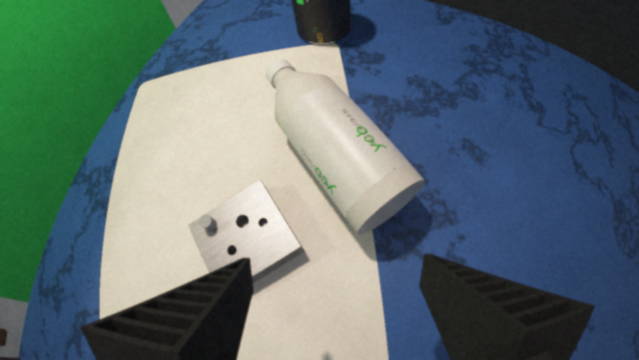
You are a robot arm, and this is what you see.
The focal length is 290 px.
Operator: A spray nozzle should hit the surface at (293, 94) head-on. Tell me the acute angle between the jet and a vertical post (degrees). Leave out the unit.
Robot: 24
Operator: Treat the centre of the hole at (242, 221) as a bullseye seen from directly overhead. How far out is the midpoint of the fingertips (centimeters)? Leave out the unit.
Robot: 9.8
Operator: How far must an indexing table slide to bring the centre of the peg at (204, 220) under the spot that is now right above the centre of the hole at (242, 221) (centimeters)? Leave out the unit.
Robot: 3.0
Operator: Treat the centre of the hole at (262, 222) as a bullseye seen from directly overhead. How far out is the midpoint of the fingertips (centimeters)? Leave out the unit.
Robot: 8.3
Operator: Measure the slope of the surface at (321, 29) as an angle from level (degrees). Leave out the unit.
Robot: 90
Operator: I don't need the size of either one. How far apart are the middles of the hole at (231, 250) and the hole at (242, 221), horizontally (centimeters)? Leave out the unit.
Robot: 2.6
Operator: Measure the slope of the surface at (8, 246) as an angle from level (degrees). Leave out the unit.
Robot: 90
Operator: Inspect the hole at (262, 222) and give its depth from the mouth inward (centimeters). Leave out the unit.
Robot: 0.9
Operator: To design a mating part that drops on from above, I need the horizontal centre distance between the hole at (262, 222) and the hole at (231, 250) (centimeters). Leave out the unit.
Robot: 3.6
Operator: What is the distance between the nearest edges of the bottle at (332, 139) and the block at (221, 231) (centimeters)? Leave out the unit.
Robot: 4.1
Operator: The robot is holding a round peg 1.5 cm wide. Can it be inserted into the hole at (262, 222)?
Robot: no
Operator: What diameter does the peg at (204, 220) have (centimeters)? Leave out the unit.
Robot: 1.2
